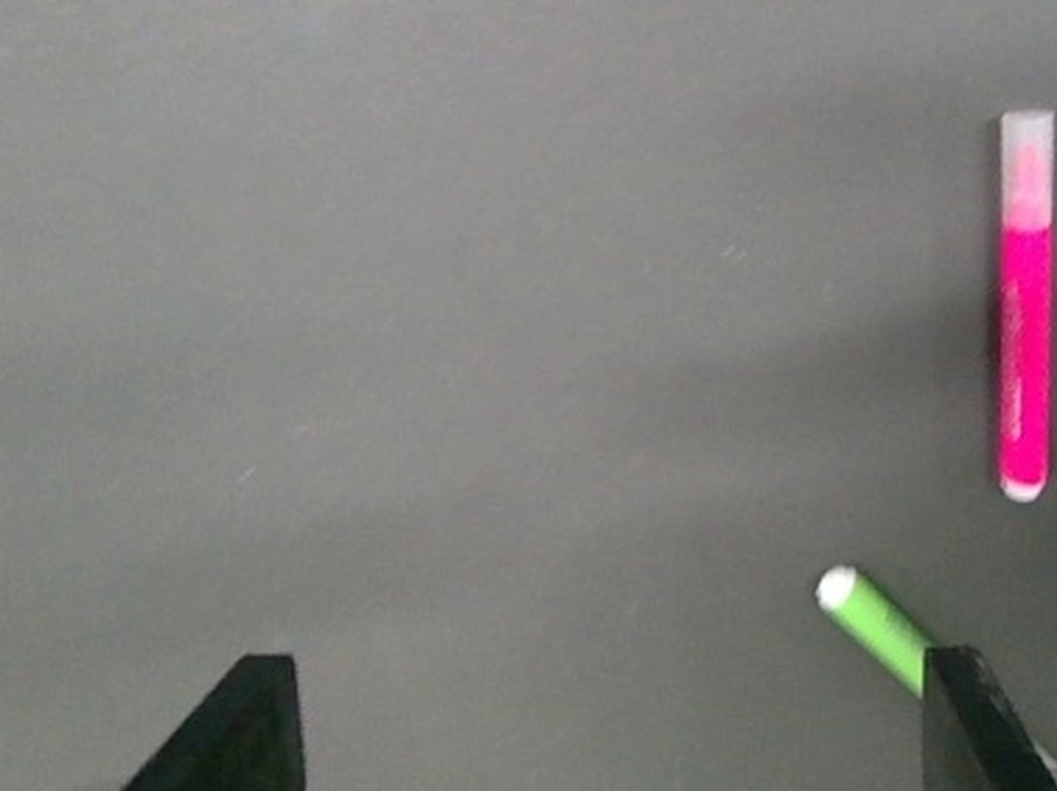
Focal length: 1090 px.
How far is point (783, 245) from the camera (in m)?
0.354
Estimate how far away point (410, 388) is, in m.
0.373
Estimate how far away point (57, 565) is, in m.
0.399
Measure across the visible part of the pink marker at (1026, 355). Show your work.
Physical span ≈ 13.2 cm
Opposite edges: (1026, 113), (1026, 500)
Apparent span = 500 − 113 = 387 px
